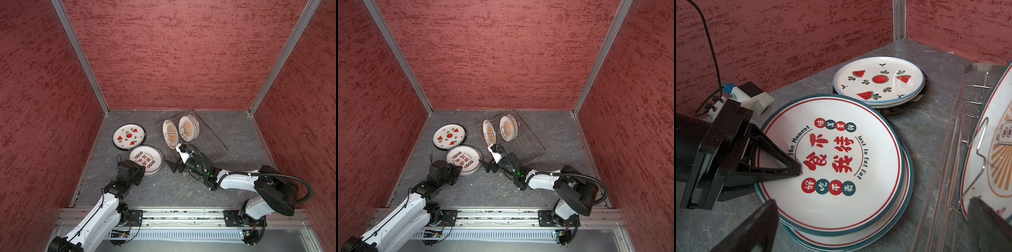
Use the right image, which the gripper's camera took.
Operator: What is the depth gap between the gripper fingertips and the dark-rimmed plate at <892, 111>, along the approach direction only?
1. 15.3 cm 2. 81.6 cm 3. 46.7 cm 4. 26.7 cm
Robot: 4
Operator: How much do the fingers need to go left or right to get in line with the dark-rimmed plate at <892, 111>?
1. left by 4.9 cm 2. right by 4.9 cm
Robot: 2
